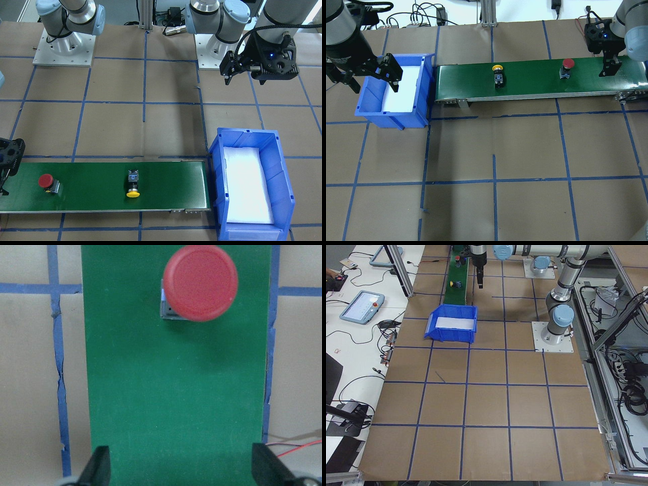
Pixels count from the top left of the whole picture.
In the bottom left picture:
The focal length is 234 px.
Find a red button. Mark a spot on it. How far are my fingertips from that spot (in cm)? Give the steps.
Where the fingertips would meet: at (179, 449), depth ≈ 16.0 cm
Red button: at (201, 282), depth ≈ 13.1 cm
Ahead = object depth - fingertip depth = 13.1 - 16.0 = -2.9 cm
Right of the fingertips ≈ 1.0 cm
Down from the fingertips ≈ -10.4 cm
Total distance = √(ahead² + right² + down²) = √((-2.9)² + 1.0² + (-10.4)²) = 10.8 cm
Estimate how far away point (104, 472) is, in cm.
13.2
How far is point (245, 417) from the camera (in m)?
0.20
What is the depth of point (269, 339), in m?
0.27
